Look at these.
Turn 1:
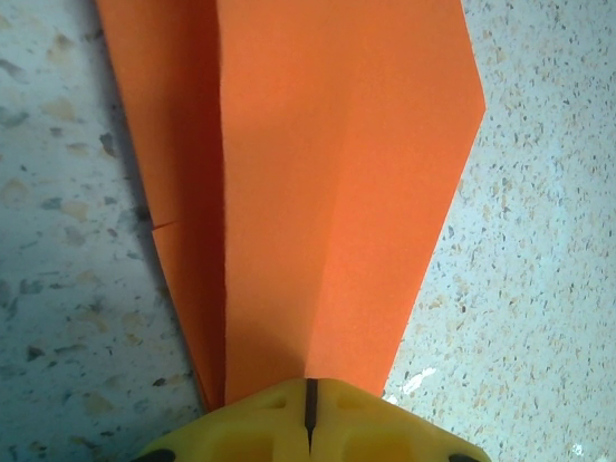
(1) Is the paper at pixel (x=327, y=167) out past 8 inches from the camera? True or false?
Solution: false
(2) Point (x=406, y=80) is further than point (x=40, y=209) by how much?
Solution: 1.7 inches
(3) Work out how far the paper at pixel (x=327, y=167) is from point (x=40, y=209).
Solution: 2.0 inches
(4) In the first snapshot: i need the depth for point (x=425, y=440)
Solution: 2.6 inches
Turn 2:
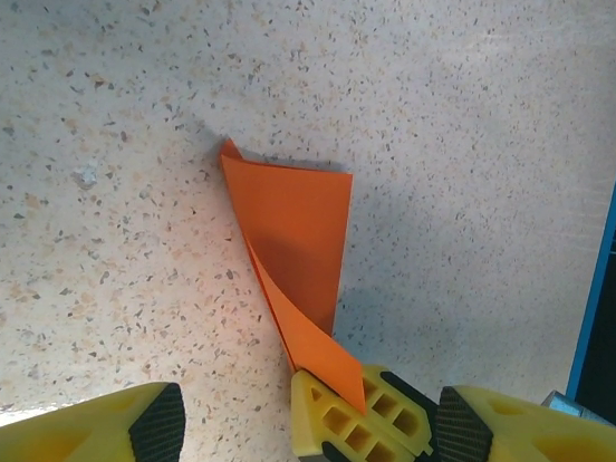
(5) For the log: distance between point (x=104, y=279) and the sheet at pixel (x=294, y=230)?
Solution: 3.5 inches
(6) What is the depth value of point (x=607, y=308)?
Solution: 25.1 inches
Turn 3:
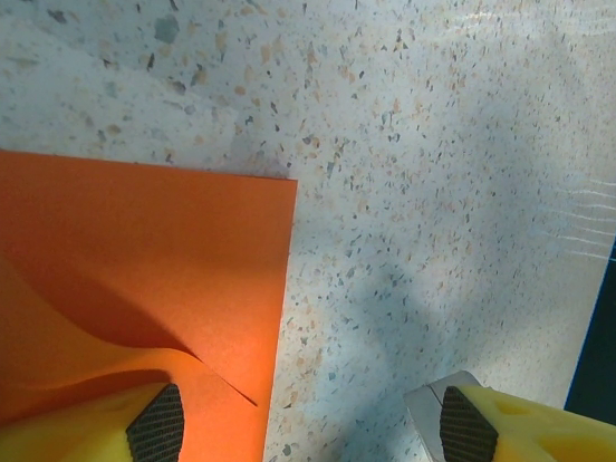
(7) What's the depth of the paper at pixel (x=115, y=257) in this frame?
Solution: 3.0 inches
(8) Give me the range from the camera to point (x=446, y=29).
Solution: 5.8 inches
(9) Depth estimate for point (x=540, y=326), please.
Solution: 14.0 inches
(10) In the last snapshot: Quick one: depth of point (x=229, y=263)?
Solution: 3.8 inches
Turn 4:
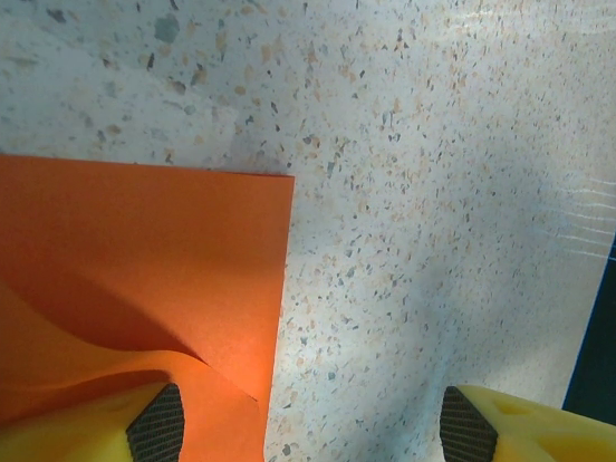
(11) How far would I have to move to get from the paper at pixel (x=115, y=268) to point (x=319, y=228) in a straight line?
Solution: 2.3 inches
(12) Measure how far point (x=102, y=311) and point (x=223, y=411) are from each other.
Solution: 1.7 inches
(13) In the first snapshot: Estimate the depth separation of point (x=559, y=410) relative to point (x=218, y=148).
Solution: 4.6 inches
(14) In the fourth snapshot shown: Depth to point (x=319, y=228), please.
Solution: 4.7 inches
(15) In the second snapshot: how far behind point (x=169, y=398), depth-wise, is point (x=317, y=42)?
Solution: 5.1 inches
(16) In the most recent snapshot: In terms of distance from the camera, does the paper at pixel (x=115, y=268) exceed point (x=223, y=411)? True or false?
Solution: false
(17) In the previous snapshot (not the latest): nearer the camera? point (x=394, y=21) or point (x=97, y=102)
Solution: point (x=97, y=102)
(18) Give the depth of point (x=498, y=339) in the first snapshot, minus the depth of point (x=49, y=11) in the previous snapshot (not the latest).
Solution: 3.3 inches
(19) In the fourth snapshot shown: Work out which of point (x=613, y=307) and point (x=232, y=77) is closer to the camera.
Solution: point (x=232, y=77)
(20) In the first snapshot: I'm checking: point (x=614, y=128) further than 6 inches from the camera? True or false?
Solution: true
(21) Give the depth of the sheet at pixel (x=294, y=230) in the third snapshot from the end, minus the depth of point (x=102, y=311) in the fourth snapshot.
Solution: 5.3 inches
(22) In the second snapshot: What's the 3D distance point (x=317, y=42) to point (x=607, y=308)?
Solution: 25.4 inches
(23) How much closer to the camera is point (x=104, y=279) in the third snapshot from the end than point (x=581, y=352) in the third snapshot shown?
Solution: 18.6 inches
